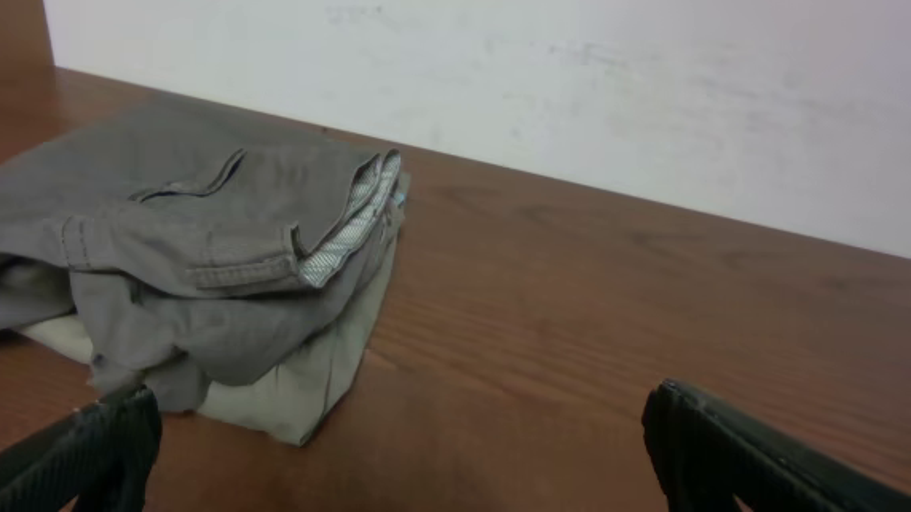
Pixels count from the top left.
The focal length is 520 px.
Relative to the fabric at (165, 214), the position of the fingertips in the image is lower.
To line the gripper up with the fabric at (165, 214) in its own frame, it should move 0.121 m left and 0.039 m down.
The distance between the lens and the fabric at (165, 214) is 0.263 m.
